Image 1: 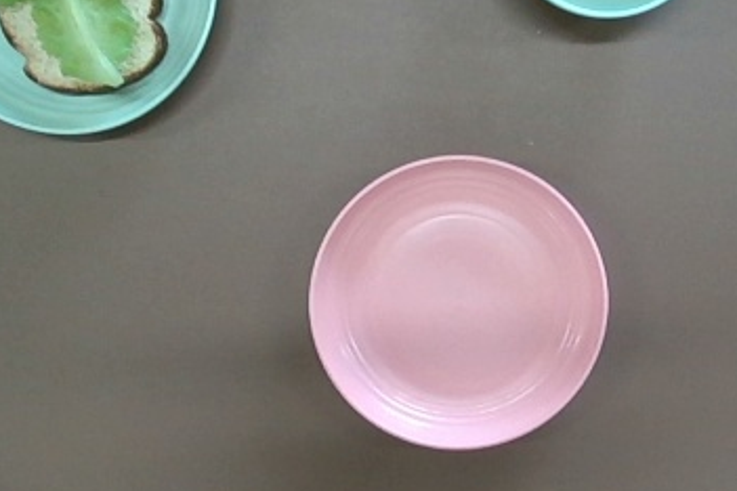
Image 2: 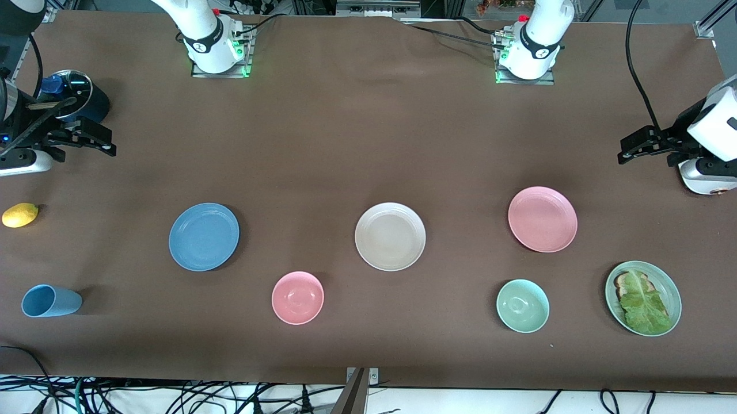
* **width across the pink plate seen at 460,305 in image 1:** 0.20 m
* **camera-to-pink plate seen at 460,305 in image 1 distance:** 0.56 m
